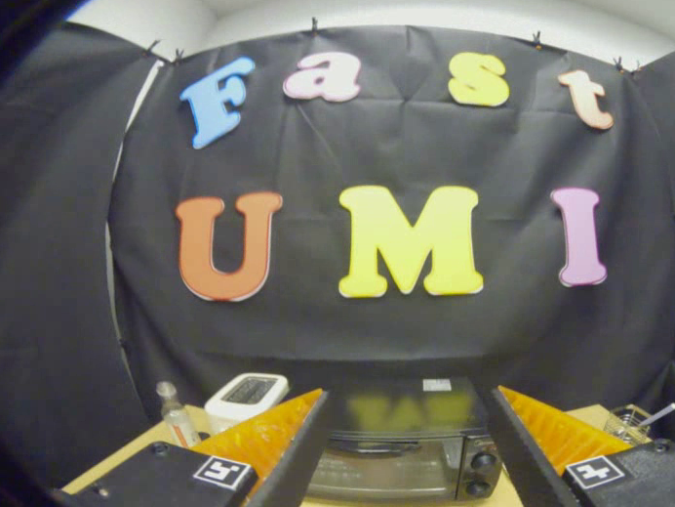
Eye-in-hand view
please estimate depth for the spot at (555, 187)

Somewhere near 68.3 centimetres.

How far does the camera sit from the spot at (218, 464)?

Close to 6.9 centimetres.

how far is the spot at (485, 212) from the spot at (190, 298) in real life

Best guess: 80.8 centimetres.

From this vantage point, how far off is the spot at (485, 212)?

It's 71.4 centimetres away.

